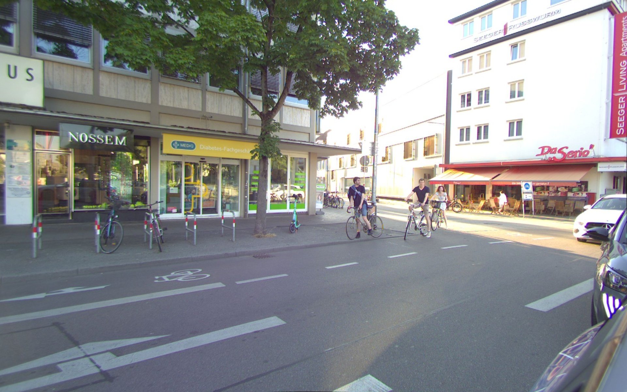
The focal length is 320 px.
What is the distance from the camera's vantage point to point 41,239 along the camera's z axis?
727cm

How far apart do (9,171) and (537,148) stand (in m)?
28.9

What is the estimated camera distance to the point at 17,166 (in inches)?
385

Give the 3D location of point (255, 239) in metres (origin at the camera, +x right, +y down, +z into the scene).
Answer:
(-1.51, 1.27, 9.00)

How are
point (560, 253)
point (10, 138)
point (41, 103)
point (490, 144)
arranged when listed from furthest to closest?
point (490, 144) → point (10, 138) → point (41, 103) → point (560, 253)

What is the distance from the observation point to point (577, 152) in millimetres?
20061

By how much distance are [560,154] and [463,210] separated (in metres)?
7.20

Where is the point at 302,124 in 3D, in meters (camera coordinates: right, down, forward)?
(-0.31, -3.19, 15.79)

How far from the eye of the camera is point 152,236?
7.65 metres

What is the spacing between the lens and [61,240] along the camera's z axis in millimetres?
8076

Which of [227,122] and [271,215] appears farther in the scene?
[271,215]

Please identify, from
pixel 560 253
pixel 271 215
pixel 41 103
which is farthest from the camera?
pixel 271 215

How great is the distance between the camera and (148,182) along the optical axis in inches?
466

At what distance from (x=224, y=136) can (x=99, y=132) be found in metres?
3.76

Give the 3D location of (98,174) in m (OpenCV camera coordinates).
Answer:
(-7.79, -0.64, 11.98)

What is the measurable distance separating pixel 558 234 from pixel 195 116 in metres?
13.7

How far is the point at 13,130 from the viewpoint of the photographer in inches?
382

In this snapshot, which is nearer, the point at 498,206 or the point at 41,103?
the point at 41,103

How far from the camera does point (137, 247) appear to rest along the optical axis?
7574 mm

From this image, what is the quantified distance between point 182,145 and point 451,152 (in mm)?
24391

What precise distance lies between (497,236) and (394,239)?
3.43 m

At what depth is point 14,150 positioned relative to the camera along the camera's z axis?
971cm

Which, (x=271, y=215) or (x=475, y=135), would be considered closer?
(x=271, y=215)
